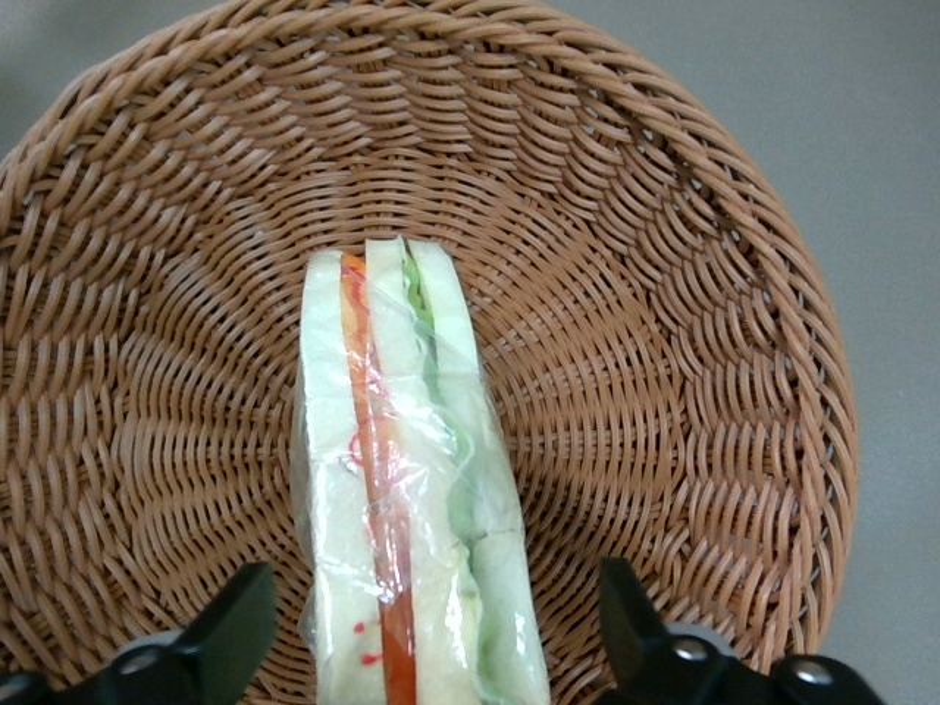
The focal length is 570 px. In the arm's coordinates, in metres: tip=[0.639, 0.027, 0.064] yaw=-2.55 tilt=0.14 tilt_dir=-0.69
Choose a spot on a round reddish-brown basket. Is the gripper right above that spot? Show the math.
Round reddish-brown basket: at (661, 345)
Where the gripper would land: (432, 543)
Gap right in the picture ≈ 0.081 m
Gap up in the picture ≈ 0.055 m
Picture right, in the arm's axes = (cos(yaw), sin(yaw)) = (cos(-2.55), sin(-2.55)) = (-0.830, -0.558)
Picture up, in the arm's axes = (-sin(yaw), cos(yaw)) = (0.558, -0.830)
Move = gap right × picture right + gap up × picture up = 0.081 × (-0.830, -0.558) + 0.055 × (0.558, -0.830) = (-0.037, -0.091) m
New position = tip + move = (0.639, 0.027) + (-0.037, -0.091) = (0.602, -0.064) m
Length of the move = √((-0.037)² + (-0.091)²) = 0.098 m
Lined up (within 0.02 m)? 0.098 ≥ 0.02, so no
